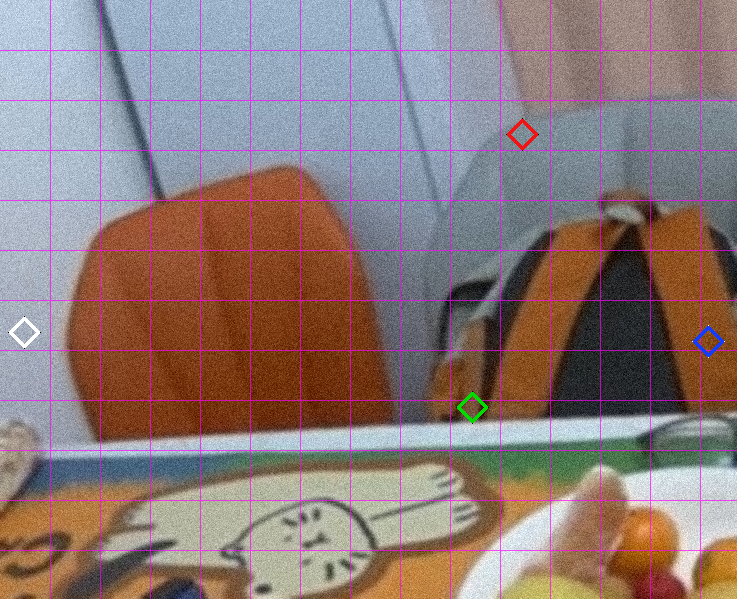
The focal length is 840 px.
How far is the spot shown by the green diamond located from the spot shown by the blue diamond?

About 9.7 inches, straight-line.

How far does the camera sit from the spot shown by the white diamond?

The camera is 46.0 inches from the spot shown by the white diamond.

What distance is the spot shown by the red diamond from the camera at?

It's roughly 39.7 inches from the lens.

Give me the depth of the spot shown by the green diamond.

The depth is 33.5 inches.

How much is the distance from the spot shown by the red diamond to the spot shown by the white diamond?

Looks like 29.5 inches.

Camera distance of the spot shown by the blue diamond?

Depth: 29.1 inches.

